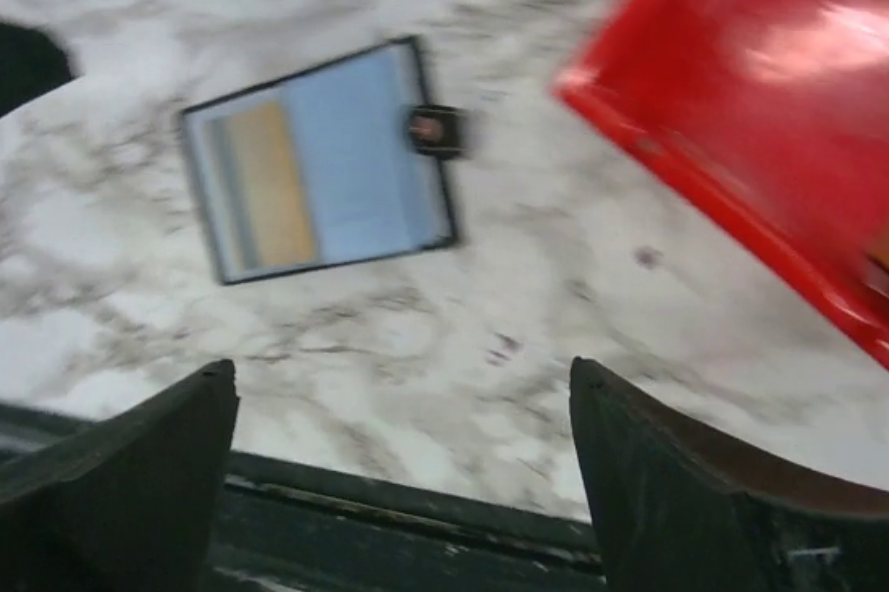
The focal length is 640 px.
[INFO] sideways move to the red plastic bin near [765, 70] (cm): 14 to the right
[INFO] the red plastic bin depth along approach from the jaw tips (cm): 15
